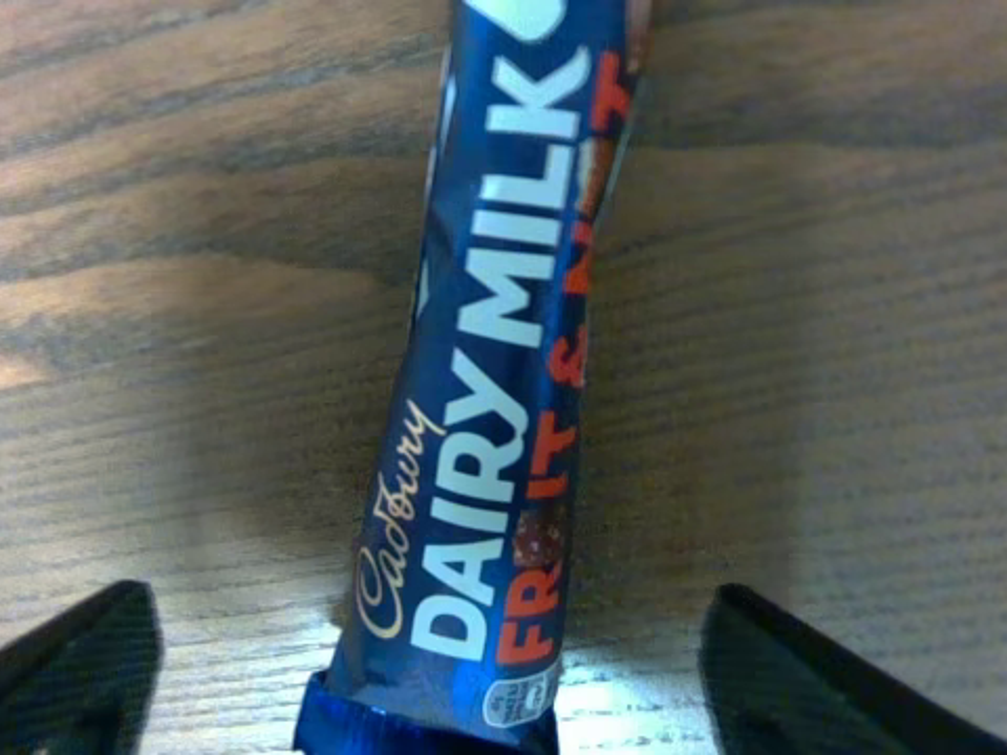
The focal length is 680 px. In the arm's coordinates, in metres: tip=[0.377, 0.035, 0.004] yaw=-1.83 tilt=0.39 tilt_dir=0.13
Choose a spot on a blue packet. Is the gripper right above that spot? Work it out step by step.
Blue packet: at (435, 684)
Where the gripper would land: (418, 619)
Offset right in the image ≈ 0.004 m
Offset up in the image ≈ -0.006 m
Image right, in the arm's axes = (cos(yaw), sin(yaw)) = (cos(-1.83), sin(-1.83)) = (-0.256, -0.967)
Image up, in the arm's axes = (-sin(yaw), cos(yaw)) = (0.967, -0.256)
Move = offset right × image right + offset up × image up = 0.004 × (-0.256, -0.967) + (-0.006) × (0.967, -0.256) = (-0.007, -0.002) m
New position = tip + move = (0.377, 0.035) + (-0.007, -0.002) = (0.370, 0.033) m
Length of the move = √((-0.007)² + (-0.002)²) = 0.007 m
Lined up (within 0.02 m)? 0.007 < 0.02, so yes
